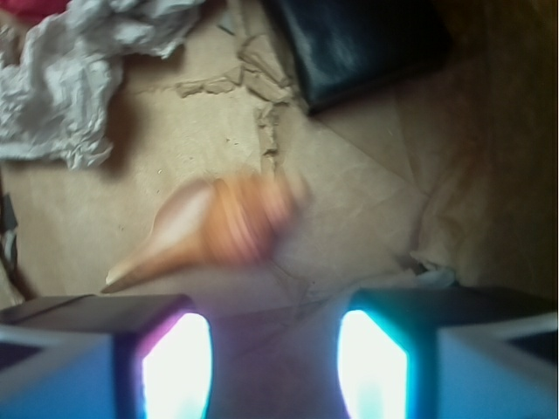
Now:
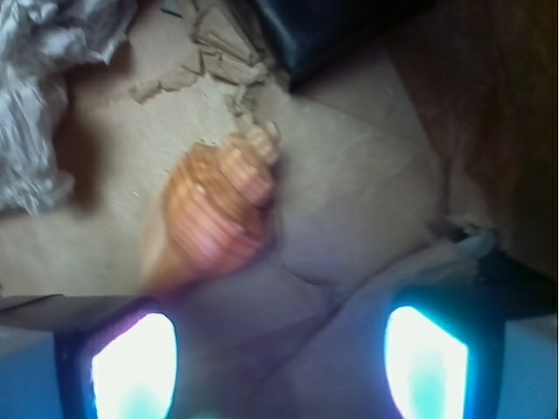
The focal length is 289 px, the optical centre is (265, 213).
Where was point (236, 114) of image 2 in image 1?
[260, 125]
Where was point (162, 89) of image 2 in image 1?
[203, 90]
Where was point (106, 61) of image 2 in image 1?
[164, 57]
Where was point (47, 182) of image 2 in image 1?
[92, 144]
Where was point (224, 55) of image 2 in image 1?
[261, 74]
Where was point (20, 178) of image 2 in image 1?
[71, 135]
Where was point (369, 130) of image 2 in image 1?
[367, 161]
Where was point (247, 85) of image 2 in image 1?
[274, 103]
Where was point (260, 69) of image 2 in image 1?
[288, 92]
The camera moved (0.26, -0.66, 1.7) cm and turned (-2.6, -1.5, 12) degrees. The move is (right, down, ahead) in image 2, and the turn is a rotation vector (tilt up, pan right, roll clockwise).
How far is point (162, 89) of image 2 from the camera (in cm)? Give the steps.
In image 1: (203, 90)
Lens distortion: small
With the camera's turn undone = (203, 90) rotated by (2.6, 1.5, -12) degrees = (184, 90)
Disparity in x = 184 - 162 = 22 px
Pixels from centre = 184 - 265 = -81 px
Depth = (focal length * move right - pixels from centre * move ahead) / disparity = (289 * 0.26 - (-81) * 1.7) / 22 = (75.14 - (-137.7)) / 22 = 212.84 / 22 = 9.7 cm
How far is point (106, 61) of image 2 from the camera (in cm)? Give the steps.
In image 1: (164, 57)
Lens distortion: too large to triangulate
Depth by eye: about 8.7 cm
